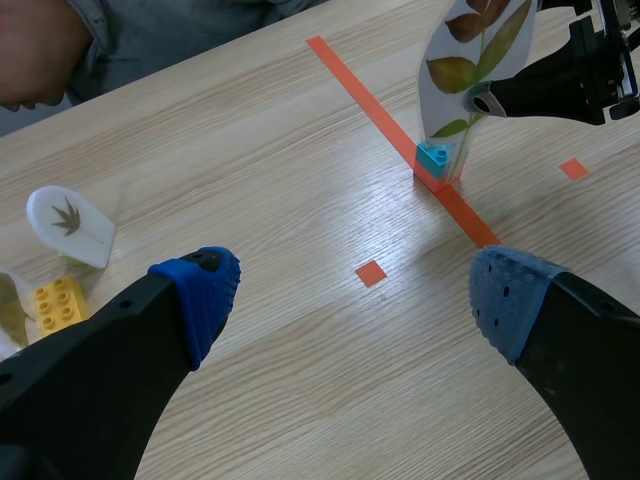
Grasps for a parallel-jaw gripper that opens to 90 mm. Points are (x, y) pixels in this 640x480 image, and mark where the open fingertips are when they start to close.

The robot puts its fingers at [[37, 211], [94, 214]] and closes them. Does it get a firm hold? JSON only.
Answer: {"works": true}

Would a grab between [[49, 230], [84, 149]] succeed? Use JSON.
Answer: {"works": false, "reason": "slips"}

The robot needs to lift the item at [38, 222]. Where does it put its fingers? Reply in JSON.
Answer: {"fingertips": [[45, 268], [81, 177]]}

